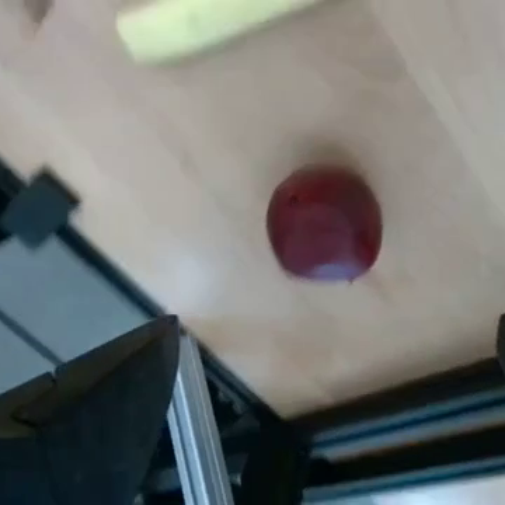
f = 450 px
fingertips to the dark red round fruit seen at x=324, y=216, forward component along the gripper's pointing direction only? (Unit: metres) 0.06m
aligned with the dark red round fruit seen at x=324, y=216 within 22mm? Yep
